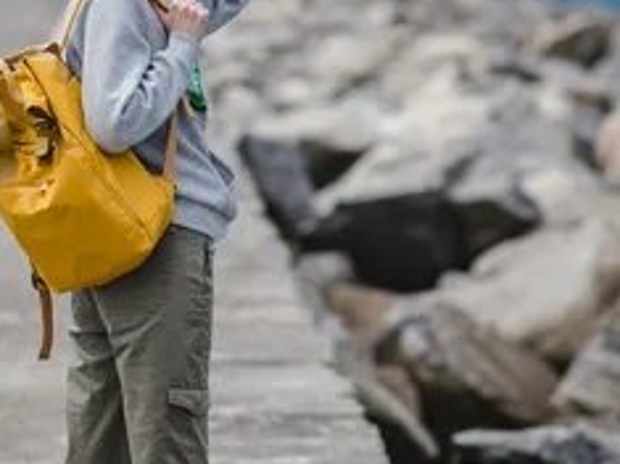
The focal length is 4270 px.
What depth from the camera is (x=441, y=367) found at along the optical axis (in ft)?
43.6

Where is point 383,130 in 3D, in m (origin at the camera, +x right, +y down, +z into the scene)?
(0.44, -0.61, 25.62)

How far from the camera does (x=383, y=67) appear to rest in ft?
120

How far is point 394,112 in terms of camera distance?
96.9 feet

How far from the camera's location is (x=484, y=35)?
4633cm

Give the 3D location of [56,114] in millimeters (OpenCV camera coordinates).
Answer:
(-344, -160, 5823)

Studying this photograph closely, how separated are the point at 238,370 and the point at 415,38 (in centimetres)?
3210

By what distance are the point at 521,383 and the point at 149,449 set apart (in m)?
7.82

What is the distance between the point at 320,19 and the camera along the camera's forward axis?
171 feet

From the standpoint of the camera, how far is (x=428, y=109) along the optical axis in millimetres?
27190

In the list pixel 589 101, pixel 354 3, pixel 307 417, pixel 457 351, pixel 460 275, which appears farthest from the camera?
pixel 354 3

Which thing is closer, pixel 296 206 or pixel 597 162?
pixel 296 206

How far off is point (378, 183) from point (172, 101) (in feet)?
42.2

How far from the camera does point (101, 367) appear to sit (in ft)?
20.2

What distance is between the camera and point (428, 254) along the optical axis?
60.3ft

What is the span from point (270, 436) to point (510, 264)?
668 centimetres

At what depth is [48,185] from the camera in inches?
228

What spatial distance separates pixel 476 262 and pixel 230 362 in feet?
21.6

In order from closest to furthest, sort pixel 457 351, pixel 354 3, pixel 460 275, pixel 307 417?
pixel 307 417 → pixel 457 351 → pixel 460 275 → pixel 354 3

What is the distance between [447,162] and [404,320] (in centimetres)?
665

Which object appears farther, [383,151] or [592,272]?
[383,151]

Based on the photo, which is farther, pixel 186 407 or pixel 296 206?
pixel 296 206

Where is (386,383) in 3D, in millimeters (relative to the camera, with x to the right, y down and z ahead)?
(243, 481, 13548)
